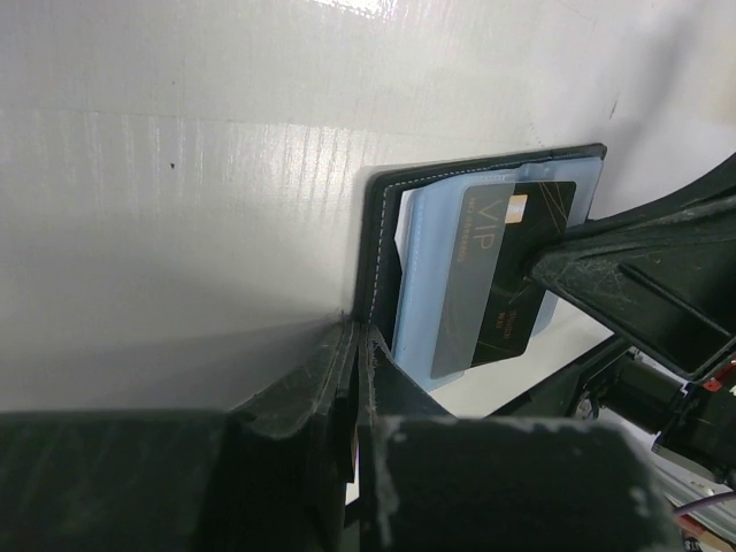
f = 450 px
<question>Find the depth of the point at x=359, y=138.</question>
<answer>I'd estimate 12.1 centimeters.</answer>
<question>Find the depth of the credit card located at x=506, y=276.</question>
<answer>I'd estimate 19.2 centimeters.</answer>
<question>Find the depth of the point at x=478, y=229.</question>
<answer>I'd estimate 16.4 centimeters.</answer>
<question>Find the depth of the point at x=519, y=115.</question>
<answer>I'd estimate 16.6 centimeters.</answer>
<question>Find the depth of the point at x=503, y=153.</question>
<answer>I'd estimate 17.0 centimeters.</answer>
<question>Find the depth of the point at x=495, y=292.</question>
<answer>I'd estimate 19.2 centimeters.</answer>
